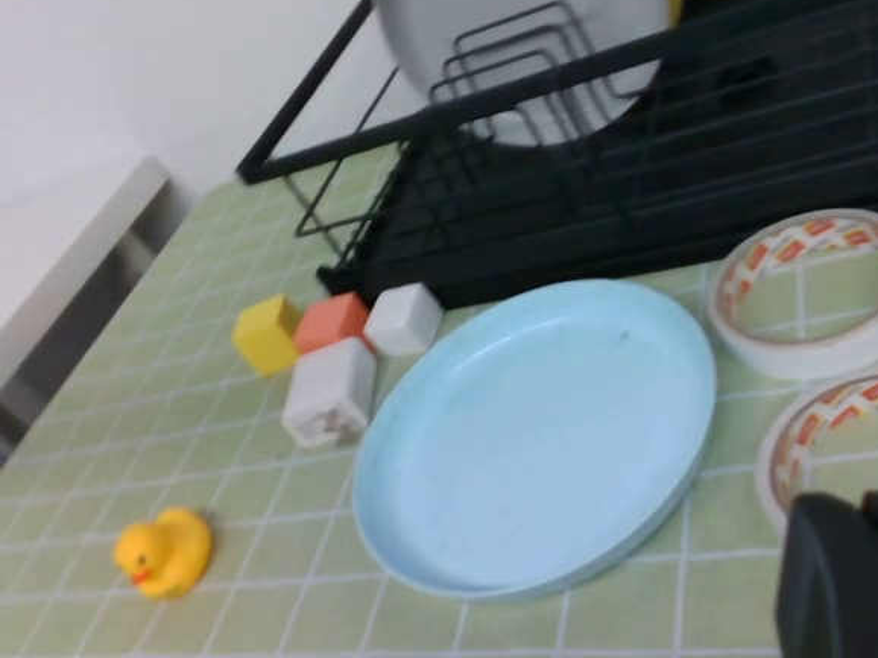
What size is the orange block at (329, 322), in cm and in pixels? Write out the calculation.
Physical size ~ 4.5 cm
Edge pixels: (297, 330), (368, 313)
Size in the image = sqrt((368 - 297)**2 + (330 - 313)**2) = 73 px
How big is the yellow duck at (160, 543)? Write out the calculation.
Physical size ~ 4.2 cm
Edge pixels: (140, 523), (197, 580)
Size in the image = sqrt((197 - 140)**2 + (580 - 523)**2) = 81 px
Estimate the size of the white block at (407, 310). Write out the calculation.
Physical size ~ 4.5 cm
Edge pixels: (390, 354), (418, 284)
Size in the image = sqrt((418 - 390)**2 + (354 - 284)**2) = 75 px
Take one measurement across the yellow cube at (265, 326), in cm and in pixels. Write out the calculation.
Physical size ~ 4.6 cm
Edge pixels: (258, 303), (280, 370)
Size in the image = sqrt((280 - 258)**2 + (370 - 303)**2) = 71 px
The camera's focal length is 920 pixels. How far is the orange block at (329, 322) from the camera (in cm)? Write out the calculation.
Distance from the camera = focal length * physical size / size in the image = 920 * 4.5 / 73 = 56.7 cm
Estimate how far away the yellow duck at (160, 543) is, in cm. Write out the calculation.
Distance from the camera = focal length * physical size / size in the image = 920 * 4.2 / 81 = 47.7 cm
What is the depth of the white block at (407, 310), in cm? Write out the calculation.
Distance from the camera = focal length * physical size / size in the image = 920 * 4.5 / 75 = 55.2 cm
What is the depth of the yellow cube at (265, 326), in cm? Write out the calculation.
Distance from the camera = focal length * physical size / size in the image = 920 * 4.6 / 71 = 59.6 cm
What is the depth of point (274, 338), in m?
0.590
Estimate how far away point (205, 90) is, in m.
0.898
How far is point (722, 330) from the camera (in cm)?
42.0
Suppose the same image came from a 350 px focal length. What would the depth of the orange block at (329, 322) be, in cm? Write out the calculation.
Distance from the camera = focal length * physical size / size in the image = 350 * 4.5 / 73 = 21.6 cm
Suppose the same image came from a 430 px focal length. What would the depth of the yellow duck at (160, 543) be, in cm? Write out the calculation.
Distance from the camera = focal length * physical size / size in the image = 430 * 4.2 / 81 = 22.3 cm
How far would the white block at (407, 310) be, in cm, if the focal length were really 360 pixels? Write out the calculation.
Distance from the camera = focal length * physical size / size in the image = 360 * 4.5 / 75 = 21.6 cm
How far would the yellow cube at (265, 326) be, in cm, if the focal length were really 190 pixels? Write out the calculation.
Distance from the camera = focal length * physical size / size in the image = 190 * 4.6 / 71 = 12.3 cm
